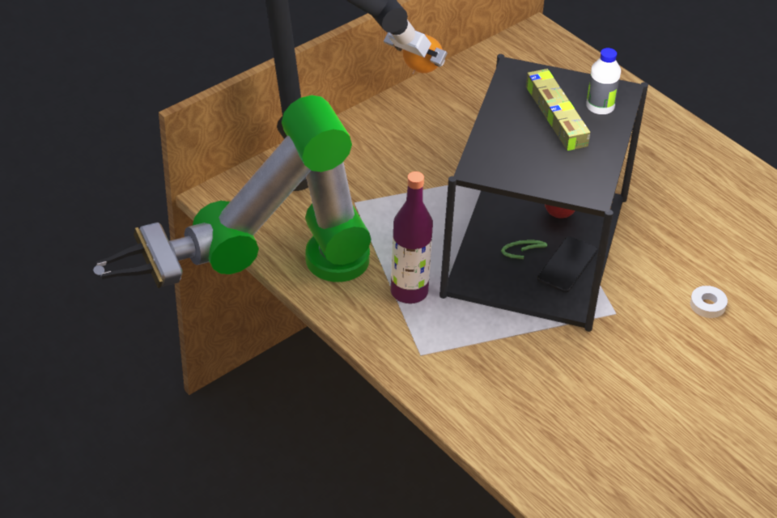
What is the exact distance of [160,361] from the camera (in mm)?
3809

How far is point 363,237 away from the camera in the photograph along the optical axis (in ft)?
10.090

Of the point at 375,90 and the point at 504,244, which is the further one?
the point at 375,90

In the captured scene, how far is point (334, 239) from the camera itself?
119.88 inches

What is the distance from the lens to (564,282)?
311.1cm

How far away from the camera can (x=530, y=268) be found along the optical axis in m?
3.149

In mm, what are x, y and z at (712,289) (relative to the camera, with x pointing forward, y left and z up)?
(3119, -648, -61)

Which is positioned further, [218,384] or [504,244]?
[218,384]

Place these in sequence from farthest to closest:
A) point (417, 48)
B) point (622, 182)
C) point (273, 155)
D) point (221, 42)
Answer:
point (221, 42) → point (622, 182) → point (417, 48) → point (273, 155)

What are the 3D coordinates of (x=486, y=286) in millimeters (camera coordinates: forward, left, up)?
(3109, -194, -54)

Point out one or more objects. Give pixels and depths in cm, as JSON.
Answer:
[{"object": "bottle", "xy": [604, 83], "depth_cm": 298.5}]

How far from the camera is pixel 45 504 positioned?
3494mm

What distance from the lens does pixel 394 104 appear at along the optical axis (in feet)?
11.602

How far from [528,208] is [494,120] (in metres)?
0.321

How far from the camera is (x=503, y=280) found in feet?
10.243

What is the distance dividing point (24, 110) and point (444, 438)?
212.6cm

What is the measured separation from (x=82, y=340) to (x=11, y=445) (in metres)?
0.353

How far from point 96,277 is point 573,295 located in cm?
144.0
